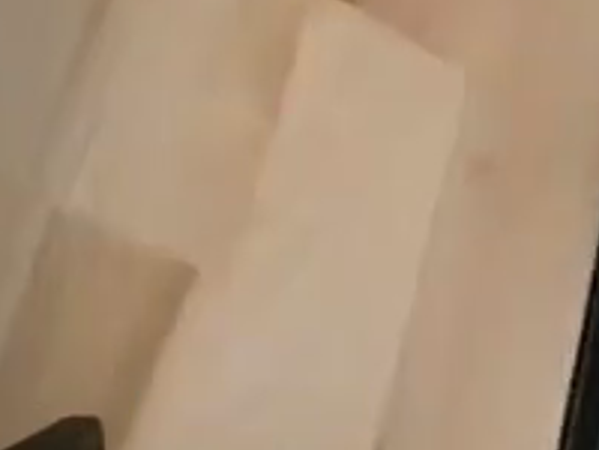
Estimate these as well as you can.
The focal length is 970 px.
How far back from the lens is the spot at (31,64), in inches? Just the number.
7.6
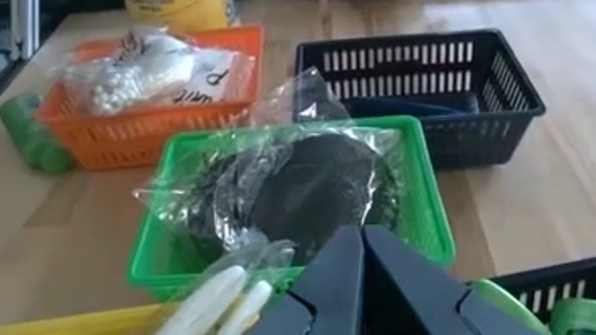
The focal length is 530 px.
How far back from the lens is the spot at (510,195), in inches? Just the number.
13.3
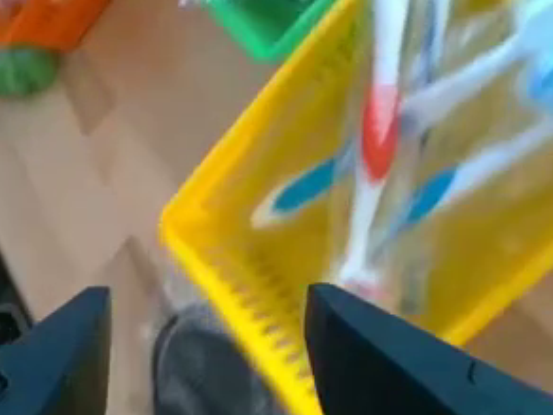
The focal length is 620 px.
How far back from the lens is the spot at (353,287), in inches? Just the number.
8.9
